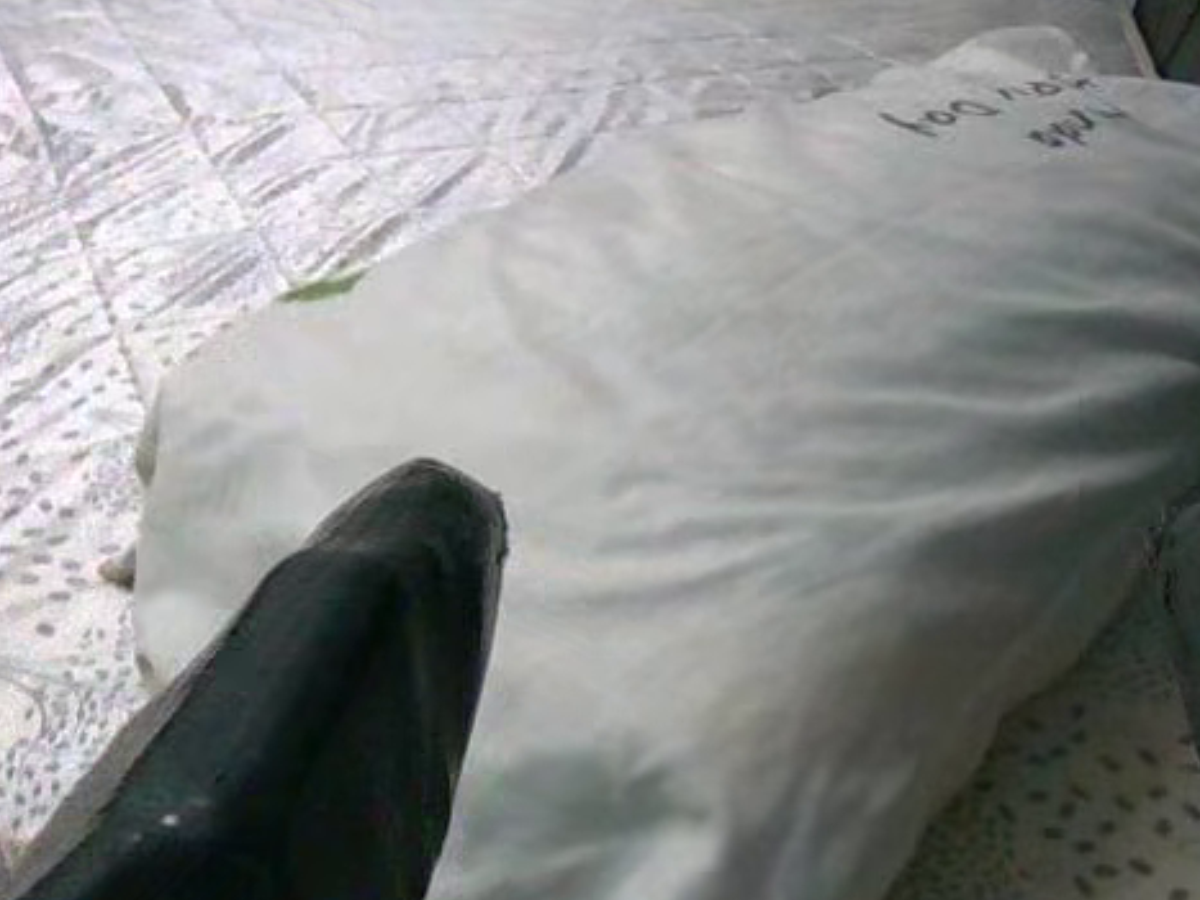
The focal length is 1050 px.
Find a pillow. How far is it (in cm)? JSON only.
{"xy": [838, 389], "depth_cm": 32.4}
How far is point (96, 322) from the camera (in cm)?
56.3
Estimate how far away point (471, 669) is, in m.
0.092
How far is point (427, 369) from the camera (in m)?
0.334
